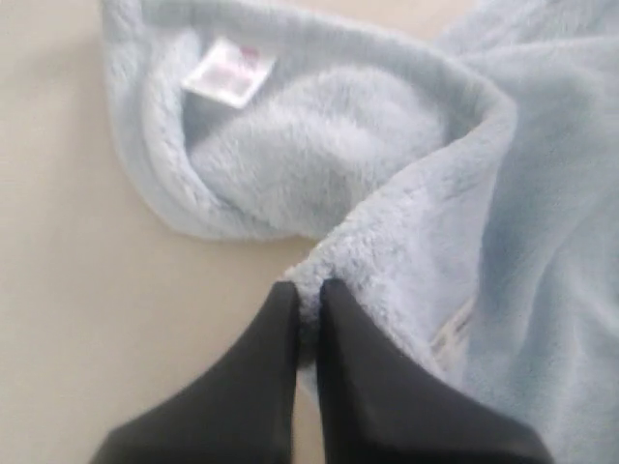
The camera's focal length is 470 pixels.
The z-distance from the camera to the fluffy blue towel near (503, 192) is 0.221 meters.
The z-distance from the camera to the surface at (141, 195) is 0.219 meters.
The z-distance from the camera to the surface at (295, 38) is 0.231 meters.
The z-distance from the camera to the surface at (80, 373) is 0.203 meters.
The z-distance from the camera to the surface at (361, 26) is 0.224 meters.
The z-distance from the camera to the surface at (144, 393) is 0.203 meters.
